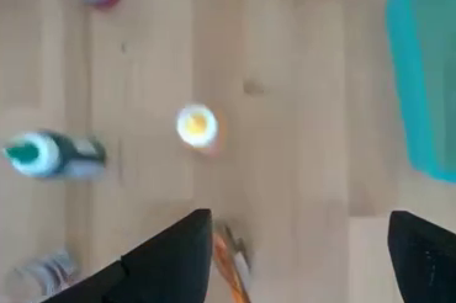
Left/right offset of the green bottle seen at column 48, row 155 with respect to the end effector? My estimate is 161mm left.
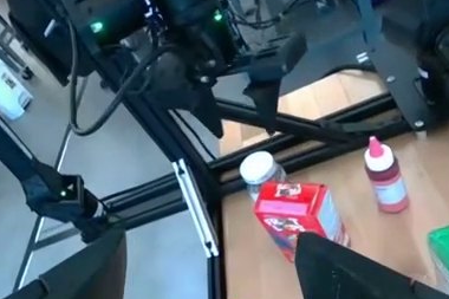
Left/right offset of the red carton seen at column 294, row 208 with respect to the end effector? My estimate is 109mm right.
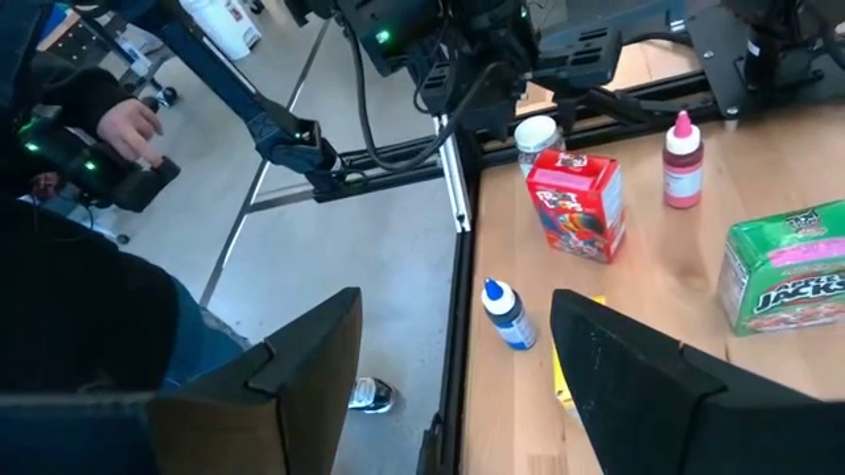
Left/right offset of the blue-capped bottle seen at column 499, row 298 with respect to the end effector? My estimate is 59mm right.
